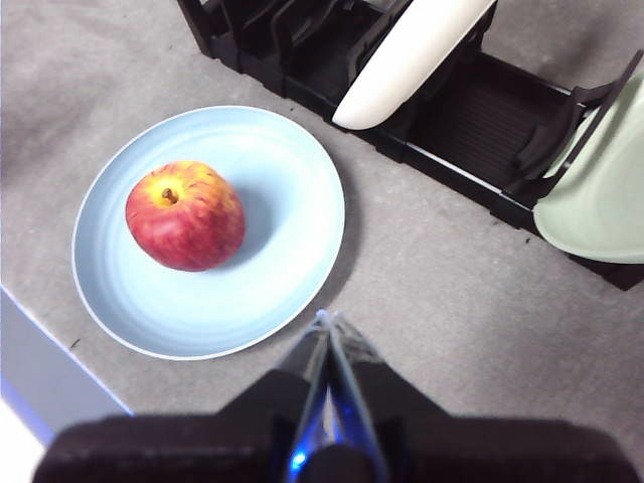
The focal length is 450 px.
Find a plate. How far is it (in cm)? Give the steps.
Location: (283, 253)
Edges: (80, 296), (335, 169)
Apparent size = √((335 − 80)² + (296 − 169)²) = 285 px
Actual size ≈ 19.7 cm
Depth = focal length × actual size / apparent size = 450 × 19.7 / 285 = 31.1 cm
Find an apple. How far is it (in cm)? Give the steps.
Location: (186, 215)
Edges: (145, 176), (228, 259)
Apparent size = √((228 − 145)² + (259 − 176)²) = 117 px
Actual size ≈ 7.6 cm
Depth = focal length × actual size / apparent size = 450 × 7.6 / 117 = 29.2 cm
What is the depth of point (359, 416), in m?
0.084
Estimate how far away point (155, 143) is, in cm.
36.6
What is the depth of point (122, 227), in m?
0.350
